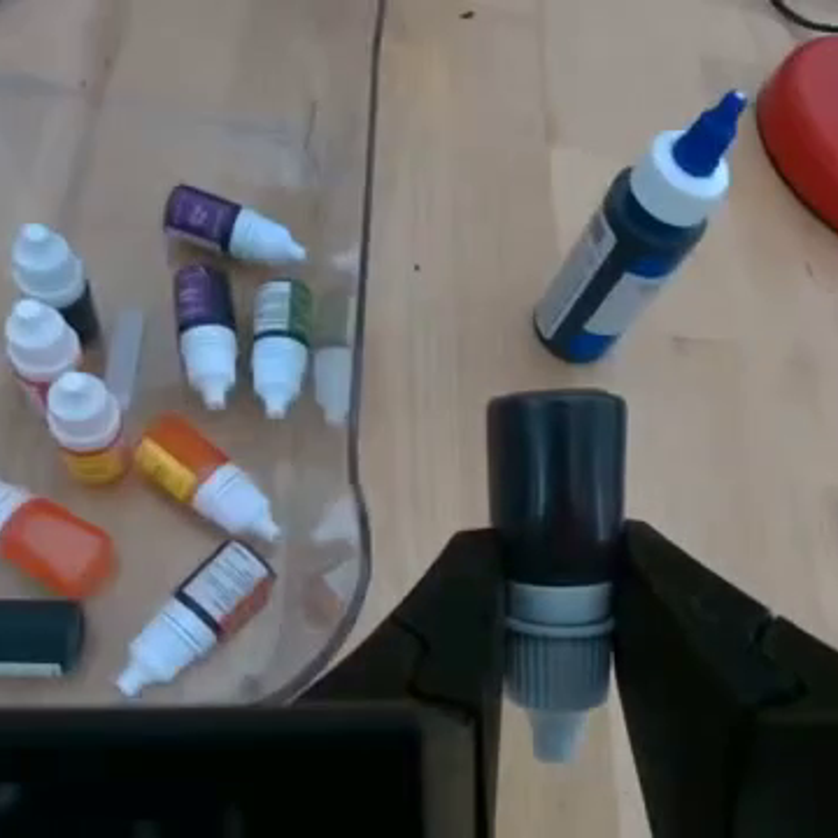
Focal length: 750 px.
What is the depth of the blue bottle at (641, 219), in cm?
24.7
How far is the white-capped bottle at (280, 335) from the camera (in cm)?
27.3
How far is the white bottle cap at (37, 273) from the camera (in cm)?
21.6
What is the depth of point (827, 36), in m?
0.469
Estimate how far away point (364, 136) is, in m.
0.331
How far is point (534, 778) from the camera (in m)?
0.238
